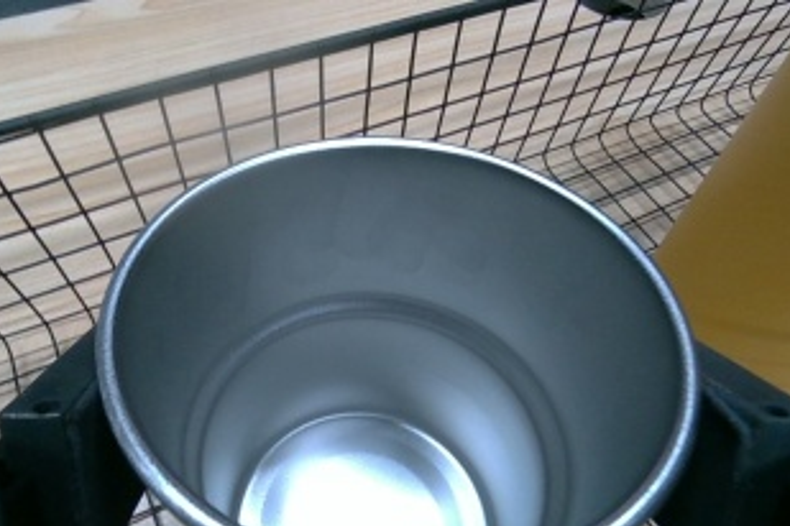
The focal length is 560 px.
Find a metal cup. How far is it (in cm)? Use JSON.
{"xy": [397, 368], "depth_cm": 12.3}
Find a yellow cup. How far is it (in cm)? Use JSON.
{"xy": [758, 256], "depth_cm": 12.6}
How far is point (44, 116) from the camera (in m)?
0.115
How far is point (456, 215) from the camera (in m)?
0.093
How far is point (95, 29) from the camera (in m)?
0.250
